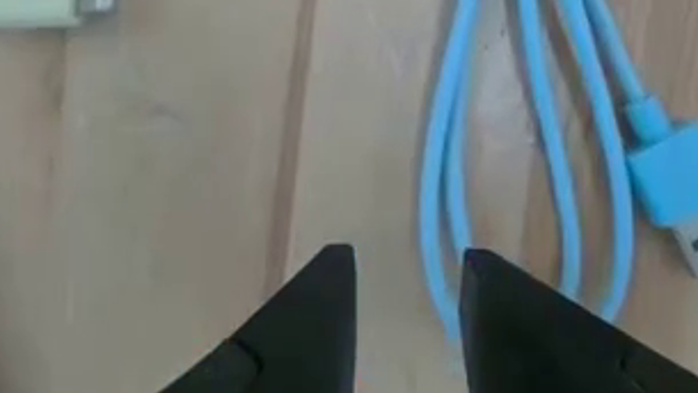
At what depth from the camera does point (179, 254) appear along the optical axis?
138 millimetres

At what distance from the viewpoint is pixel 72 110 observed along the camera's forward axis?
0.134 metres

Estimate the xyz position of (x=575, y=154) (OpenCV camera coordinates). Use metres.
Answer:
(0.043, -0.008, 0.141)

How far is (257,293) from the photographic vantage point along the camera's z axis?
5.51 inches

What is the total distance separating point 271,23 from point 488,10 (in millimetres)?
40

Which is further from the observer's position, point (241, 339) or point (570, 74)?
point (570, 74)

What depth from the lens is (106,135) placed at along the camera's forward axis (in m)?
0.135

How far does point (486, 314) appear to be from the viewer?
0.301 feet

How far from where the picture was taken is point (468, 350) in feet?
0.332

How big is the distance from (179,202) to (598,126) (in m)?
0.078

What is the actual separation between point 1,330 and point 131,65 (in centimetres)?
5.4

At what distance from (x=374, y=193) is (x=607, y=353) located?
0.232 feet

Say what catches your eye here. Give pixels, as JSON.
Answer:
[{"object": "light blue cable", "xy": [536, 55]}]

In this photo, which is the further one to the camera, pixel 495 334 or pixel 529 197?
pixel 529 197

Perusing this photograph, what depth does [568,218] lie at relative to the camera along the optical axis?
0.455ft

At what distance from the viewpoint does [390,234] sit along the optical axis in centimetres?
14.0

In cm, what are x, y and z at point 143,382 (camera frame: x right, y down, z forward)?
(-3.8, 3.4, 14.1)
